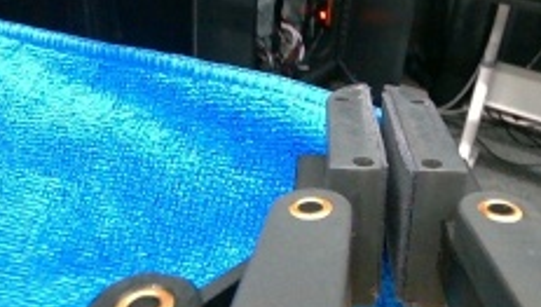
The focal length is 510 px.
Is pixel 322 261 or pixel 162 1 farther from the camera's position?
pixel 162 1

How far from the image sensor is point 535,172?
162.4 cm

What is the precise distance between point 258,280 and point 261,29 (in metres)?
1.753

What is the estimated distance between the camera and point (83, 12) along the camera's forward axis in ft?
4.630

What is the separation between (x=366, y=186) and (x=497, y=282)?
1.06 inches

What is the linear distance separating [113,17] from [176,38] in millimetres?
251

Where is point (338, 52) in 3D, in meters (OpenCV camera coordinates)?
(0.274, -0.403, 1.995)

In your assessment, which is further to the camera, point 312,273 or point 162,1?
point 162,1

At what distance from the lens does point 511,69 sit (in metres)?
1.410

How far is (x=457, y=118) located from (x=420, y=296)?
1891mm

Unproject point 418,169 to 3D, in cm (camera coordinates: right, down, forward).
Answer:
(2.3, 0.3, 7.6)

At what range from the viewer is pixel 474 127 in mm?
1499

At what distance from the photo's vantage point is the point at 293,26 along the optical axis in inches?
72.70

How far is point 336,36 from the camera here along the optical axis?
6.468 feet

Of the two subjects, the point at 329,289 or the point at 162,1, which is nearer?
the point at 329,289

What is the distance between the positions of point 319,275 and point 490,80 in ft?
5.034

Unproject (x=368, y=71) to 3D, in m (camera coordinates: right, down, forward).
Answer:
(0.340, -0.281, 1.708)

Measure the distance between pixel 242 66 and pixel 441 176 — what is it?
5.009ft

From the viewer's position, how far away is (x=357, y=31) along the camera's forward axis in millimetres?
1822

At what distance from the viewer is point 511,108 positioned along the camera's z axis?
4.801 feet

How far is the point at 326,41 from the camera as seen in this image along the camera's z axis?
1978 millimetres
